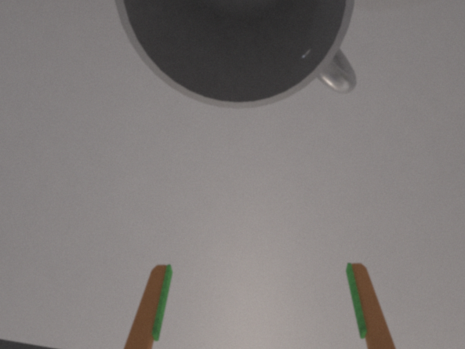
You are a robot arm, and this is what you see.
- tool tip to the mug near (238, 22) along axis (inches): 6.5
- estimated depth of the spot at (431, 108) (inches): 11.3
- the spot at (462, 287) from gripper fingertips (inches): 16.4
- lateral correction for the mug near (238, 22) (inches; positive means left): 0.5
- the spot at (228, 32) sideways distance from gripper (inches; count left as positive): 0.7
